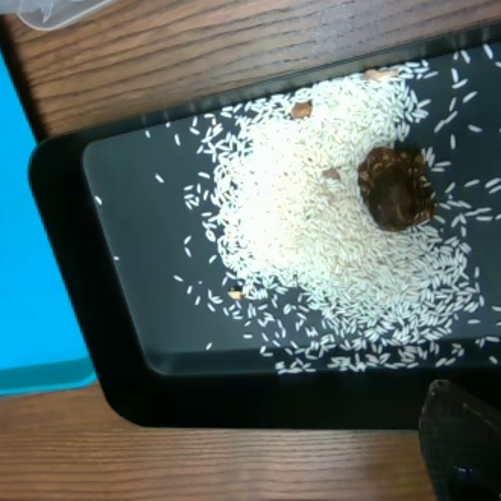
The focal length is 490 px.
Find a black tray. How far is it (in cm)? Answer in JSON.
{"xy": [107, 365], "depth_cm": 31.2}
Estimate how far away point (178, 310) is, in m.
0.319
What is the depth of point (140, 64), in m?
0.276
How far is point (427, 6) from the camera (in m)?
0.223
